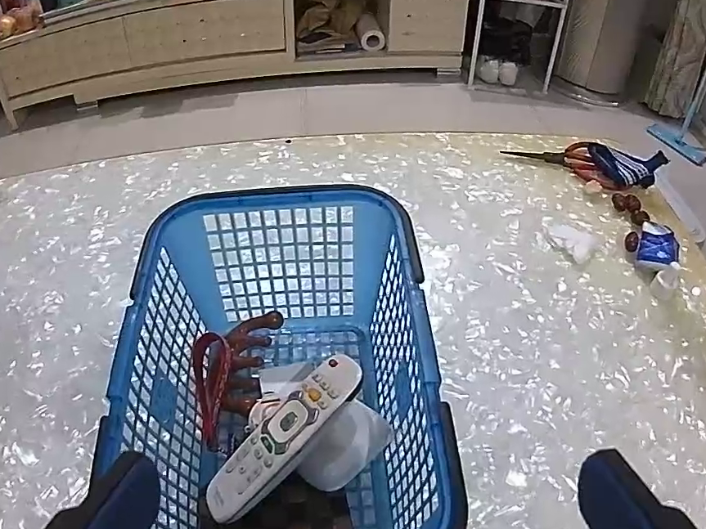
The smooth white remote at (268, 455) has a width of 3.2 cm.
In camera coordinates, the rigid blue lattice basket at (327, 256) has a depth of 39.2 cm.
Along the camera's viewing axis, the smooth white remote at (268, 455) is 30.4 cm out.
